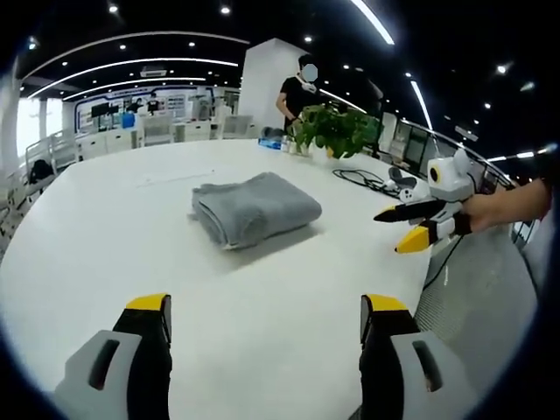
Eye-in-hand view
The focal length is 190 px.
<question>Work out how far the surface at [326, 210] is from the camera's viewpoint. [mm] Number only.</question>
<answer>418</answer>
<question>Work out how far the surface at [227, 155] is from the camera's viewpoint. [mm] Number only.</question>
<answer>732</answer>
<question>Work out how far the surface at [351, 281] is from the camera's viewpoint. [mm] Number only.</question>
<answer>234</answer>
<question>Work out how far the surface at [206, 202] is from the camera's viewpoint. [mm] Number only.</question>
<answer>269</answer>
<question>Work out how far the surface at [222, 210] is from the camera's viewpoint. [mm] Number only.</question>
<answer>250</answer>
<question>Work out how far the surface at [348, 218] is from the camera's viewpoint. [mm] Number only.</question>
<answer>399</answer>
